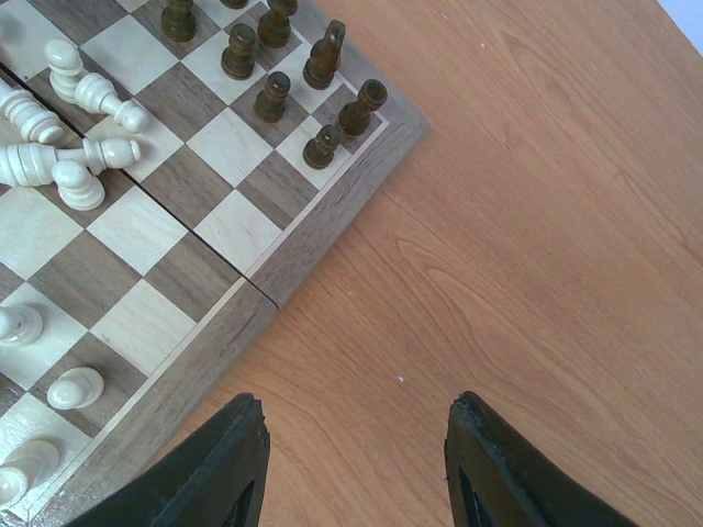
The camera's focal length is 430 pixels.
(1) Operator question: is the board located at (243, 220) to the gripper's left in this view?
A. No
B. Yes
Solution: B
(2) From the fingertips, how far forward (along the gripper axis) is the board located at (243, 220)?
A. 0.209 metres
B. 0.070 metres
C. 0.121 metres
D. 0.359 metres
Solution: C
